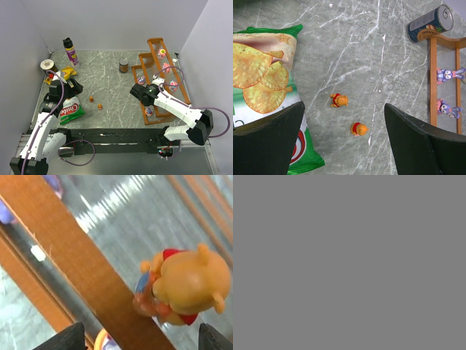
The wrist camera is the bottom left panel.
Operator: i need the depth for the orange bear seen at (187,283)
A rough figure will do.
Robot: Estimated at 11 cm.
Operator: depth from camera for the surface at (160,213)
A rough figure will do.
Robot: 31 cm or so.
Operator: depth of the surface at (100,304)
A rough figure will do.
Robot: It's roughly 15 cm from the lens.
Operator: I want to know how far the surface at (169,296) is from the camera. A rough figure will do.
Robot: Estimated at 12 cm.
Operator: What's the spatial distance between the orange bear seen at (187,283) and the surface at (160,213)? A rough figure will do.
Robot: I'd say 21 cm.
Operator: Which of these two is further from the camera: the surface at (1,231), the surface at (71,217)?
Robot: The surface at (1,231), by depth.
